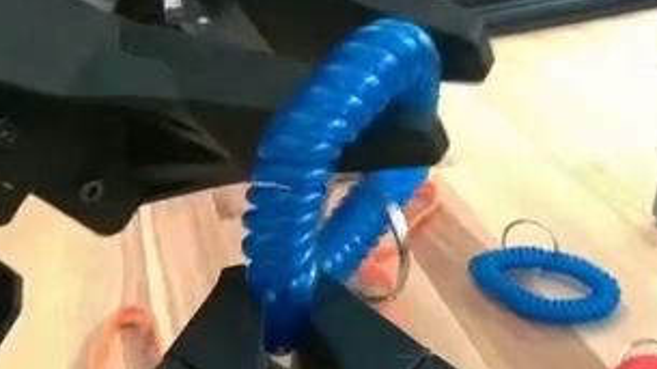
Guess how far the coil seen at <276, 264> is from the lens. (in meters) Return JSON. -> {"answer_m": 0.090}
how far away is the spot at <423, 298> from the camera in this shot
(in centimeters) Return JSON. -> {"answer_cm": 33.1}
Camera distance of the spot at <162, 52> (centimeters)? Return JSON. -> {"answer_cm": 10.4}
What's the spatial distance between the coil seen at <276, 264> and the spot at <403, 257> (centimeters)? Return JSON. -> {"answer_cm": 25.6}
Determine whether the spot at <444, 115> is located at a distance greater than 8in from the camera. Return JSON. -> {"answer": true}
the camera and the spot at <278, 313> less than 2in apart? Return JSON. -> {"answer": false}
